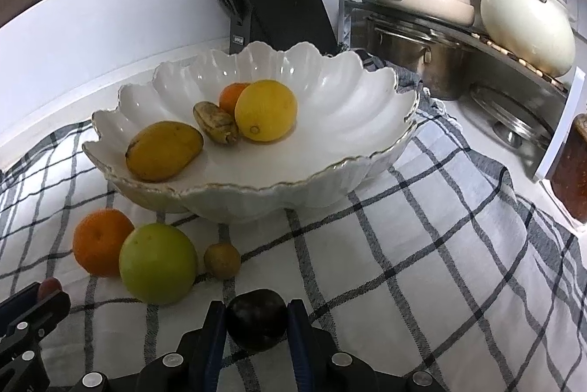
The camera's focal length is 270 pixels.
In image terms, the vertical direction the white scalloped bowl @ (362, 163) must move to reach the red fruit @ (51, 285) is down.
In the frame, the small brown fruit @ (221, 259) relative to the red fruit @ (51, 285) is on the right.
toward the lemon, the camera-relative depth direction for the white scalloped bowl @ (362, 163): farther
The side of the image the red fruit @ (51, 285) must move toward to reach the lemon is the right.
To reach the red fruit @ (51, 285), the dark round plum would have to move horizontally in the image, toward the left.
Carrying the lemon to the white scalloped bowl @ (362, 163) means a horizontal move to the right in the frame.
